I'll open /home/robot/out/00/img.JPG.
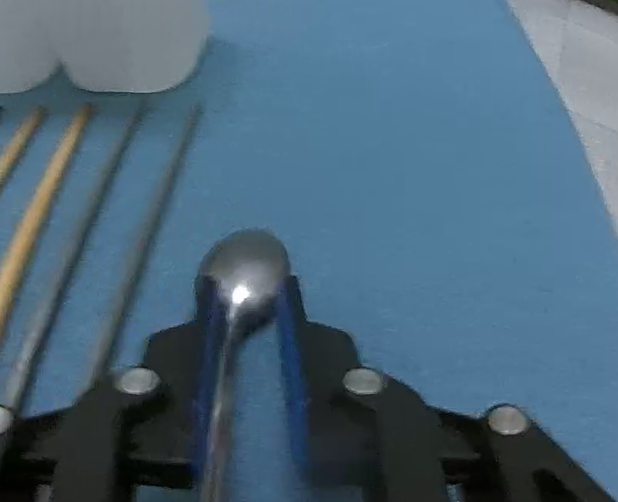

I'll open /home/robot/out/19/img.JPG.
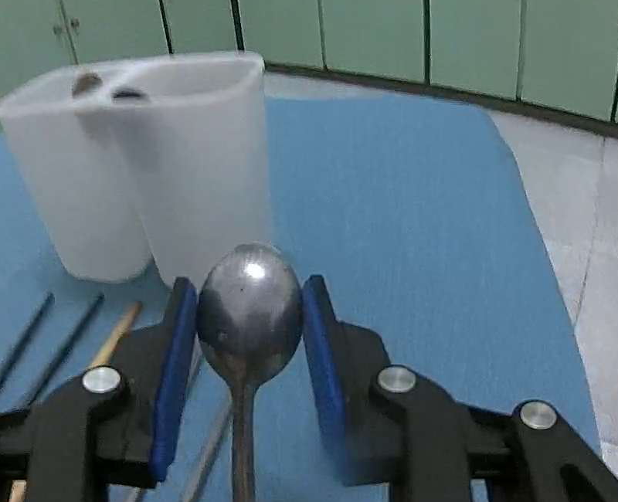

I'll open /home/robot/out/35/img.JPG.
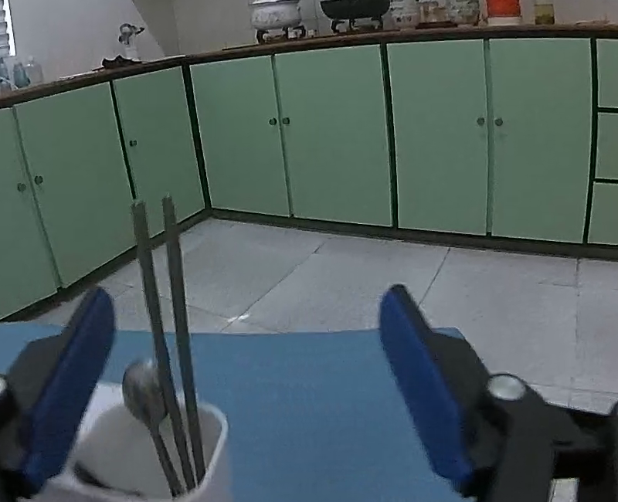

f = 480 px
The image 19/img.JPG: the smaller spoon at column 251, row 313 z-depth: 10.9 centimeters
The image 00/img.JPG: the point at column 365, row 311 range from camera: 13.8 centimeters
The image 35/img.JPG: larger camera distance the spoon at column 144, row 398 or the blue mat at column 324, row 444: the blue mat
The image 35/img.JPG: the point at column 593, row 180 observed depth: 136.0 centimeters
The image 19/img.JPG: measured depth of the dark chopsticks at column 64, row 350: 23.6 centimeters
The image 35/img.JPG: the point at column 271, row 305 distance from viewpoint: 151.0 centimeters
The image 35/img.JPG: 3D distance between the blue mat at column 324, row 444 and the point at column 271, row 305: 116.3 centimeters
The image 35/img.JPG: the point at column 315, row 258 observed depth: 179.1 centimeters
